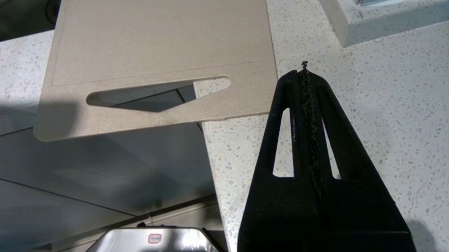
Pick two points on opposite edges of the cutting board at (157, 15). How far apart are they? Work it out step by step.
True size: about 25.4 cm
Endpoints: (56, 28), (265, 3)
Size in the image = sqrt((265 - 56)^2 + (28 - 3)^2) = 210 px
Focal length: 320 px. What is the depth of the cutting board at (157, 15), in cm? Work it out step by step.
Distance from the camera = focal length * true size / size in the image = 320 * 25.4 / 210 = 38.7 cm
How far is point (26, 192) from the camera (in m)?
0.565
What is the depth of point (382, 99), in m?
0.329
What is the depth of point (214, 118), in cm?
32.3
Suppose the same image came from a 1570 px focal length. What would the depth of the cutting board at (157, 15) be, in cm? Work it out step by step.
Distance from the camera = focal length * true size / size in the image = 1570 * 25.4 / 210 = 189.9 cm
